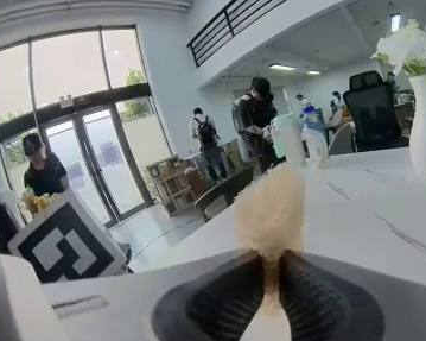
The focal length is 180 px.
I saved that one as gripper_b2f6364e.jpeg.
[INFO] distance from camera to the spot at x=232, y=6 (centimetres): 310
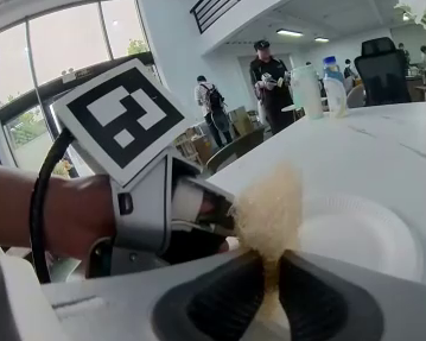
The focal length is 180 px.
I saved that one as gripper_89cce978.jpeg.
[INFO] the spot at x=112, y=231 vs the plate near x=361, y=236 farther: plate near x=361, y=236
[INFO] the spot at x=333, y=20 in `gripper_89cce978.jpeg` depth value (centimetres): 307
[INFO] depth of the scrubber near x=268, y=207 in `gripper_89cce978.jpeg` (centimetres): 10
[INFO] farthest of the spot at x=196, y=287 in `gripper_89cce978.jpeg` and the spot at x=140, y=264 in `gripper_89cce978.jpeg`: spot at x=140, y=264 in `gripper_89cce978.jpeg`
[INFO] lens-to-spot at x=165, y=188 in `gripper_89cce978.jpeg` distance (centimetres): 11
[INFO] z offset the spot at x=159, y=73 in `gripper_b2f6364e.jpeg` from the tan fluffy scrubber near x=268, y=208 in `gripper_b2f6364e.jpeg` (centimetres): 416
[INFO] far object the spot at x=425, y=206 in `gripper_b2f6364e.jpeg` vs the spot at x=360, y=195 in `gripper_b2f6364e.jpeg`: spot at x=360, y=195 in `gripper_b2f6364e.jpeg`
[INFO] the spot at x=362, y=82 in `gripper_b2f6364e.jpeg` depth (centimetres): 125
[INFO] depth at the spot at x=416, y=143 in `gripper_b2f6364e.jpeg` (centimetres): 20
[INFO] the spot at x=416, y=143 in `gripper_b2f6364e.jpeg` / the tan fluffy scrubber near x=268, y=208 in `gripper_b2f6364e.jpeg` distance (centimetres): 37
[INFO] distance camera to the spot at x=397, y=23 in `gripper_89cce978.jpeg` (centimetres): 239
